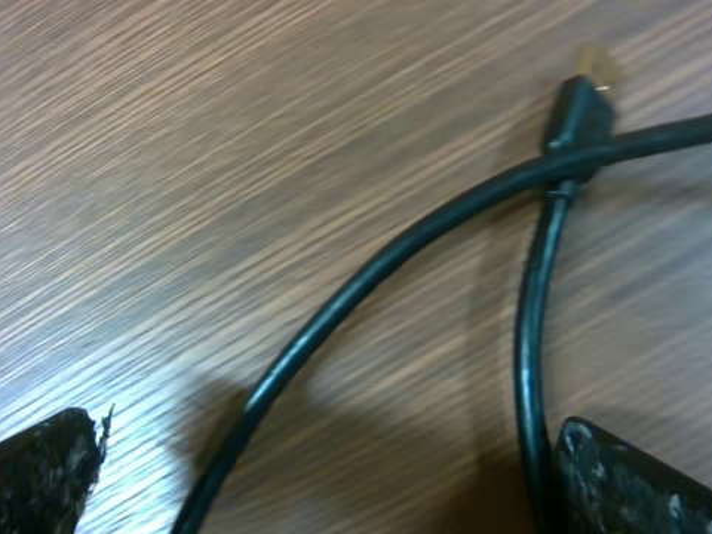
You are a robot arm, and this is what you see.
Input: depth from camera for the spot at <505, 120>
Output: Around 0.125 m.
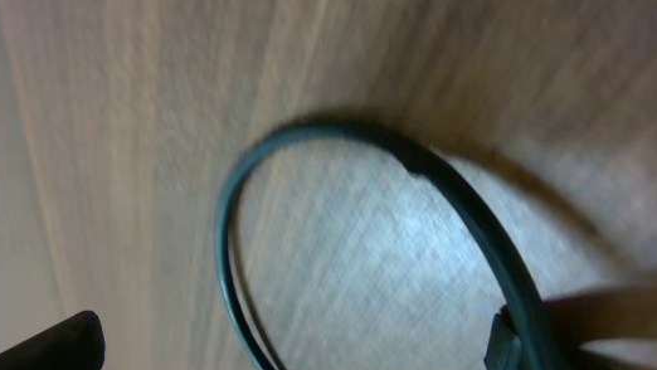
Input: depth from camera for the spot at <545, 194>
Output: Around 0.083 m.
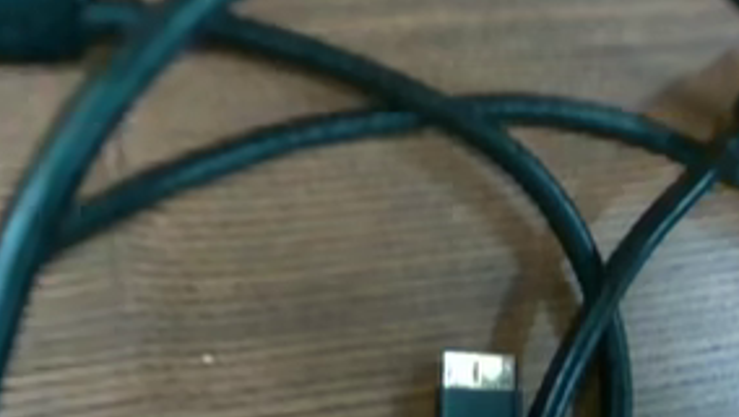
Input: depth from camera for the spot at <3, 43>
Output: Around 0.139 m.
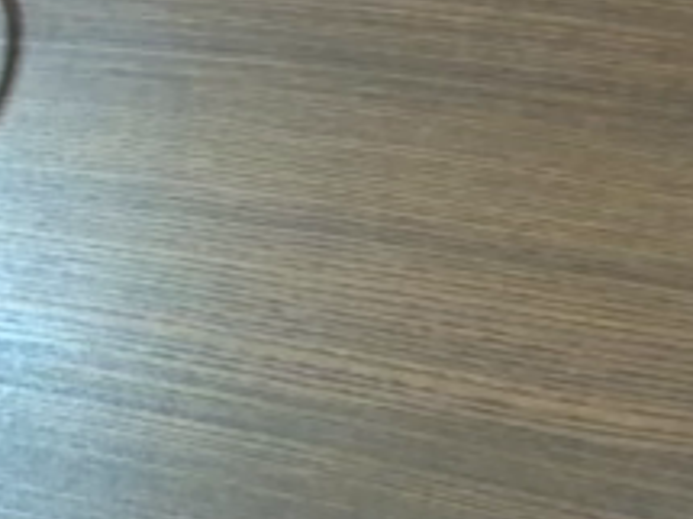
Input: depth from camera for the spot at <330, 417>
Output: Around 0.334 m.
